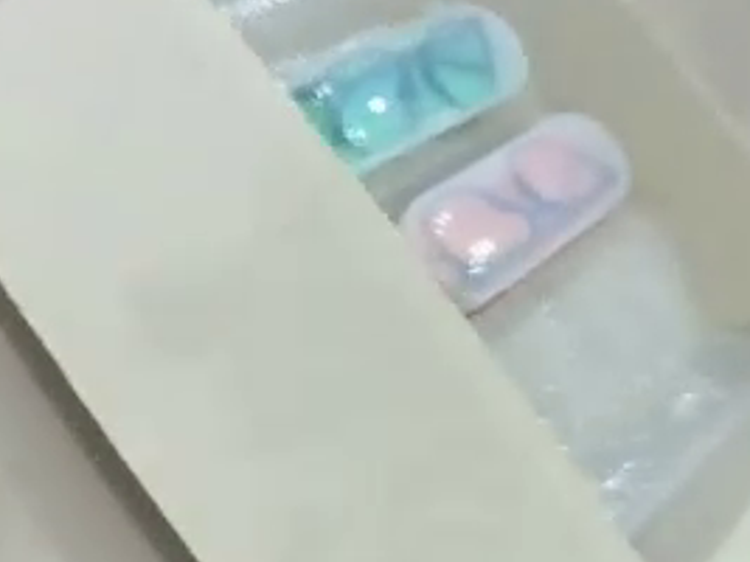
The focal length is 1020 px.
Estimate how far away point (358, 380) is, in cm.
36.3
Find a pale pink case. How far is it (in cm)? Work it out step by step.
Pixel: (523, 206)
Edges: (486, 153), (558, 253)
Apparent size = √((558 - 486)² + (253 - 153)²) = 123 px
Physical size ≈ 6.6 cm
Depth = focal length × physical size / apparent size = 1020 × 6.6 / 123 = 54.7 cm
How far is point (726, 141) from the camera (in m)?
0.518
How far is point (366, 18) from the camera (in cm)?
53.4
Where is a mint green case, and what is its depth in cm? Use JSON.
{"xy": [411, 82], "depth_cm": 50.5}
